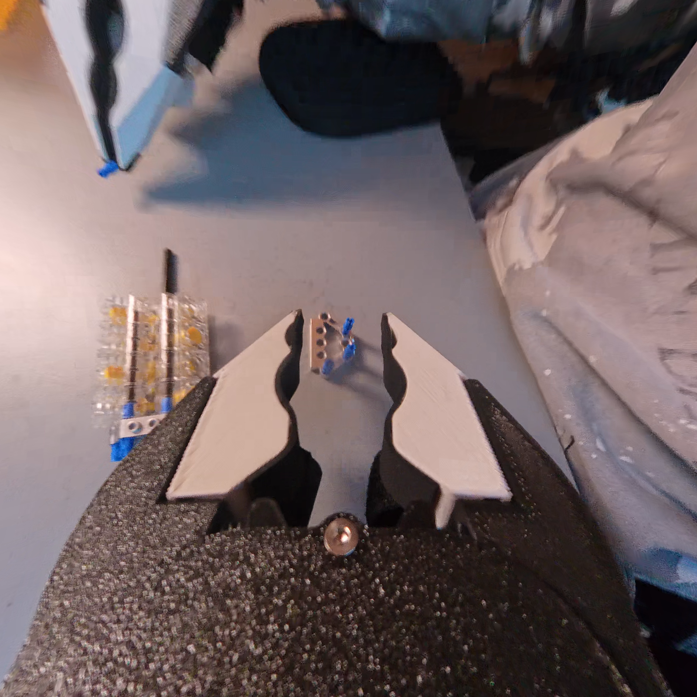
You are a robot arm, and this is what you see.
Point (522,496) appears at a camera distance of 6.3 centimetres.
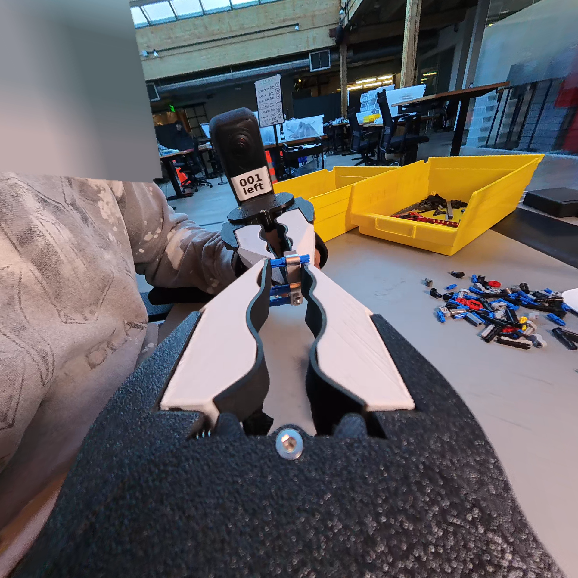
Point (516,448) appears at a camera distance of 17.1 centimetres.
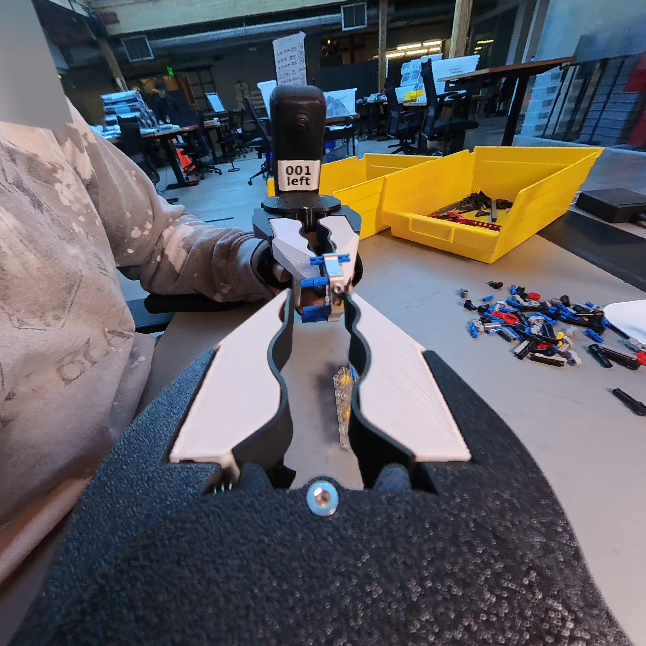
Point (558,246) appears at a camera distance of 41.5 centimetres.
